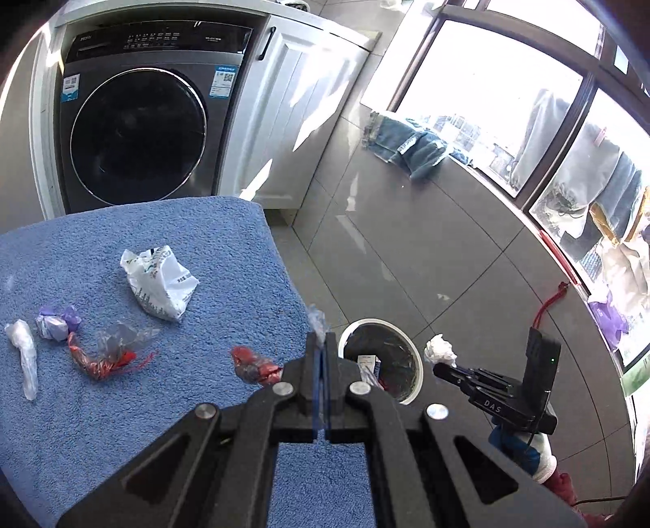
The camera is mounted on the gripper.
I need to know: is the point at (447, 133) nearer the camera than the point at (149, 293) is? No.
Length of the straight line joining the point at (174, 385) and the point at (478, 215)? 65.3 centimetres.
Camera distance of the point at (144, 376)? 19.0 centimetres.
How far from the camera would you say the point at (174, 385) is? 19.9 centimetres.
Determine whether the point at (274, 320) is positioned at a distance of less than 48 centimetres from the camera. Yes.
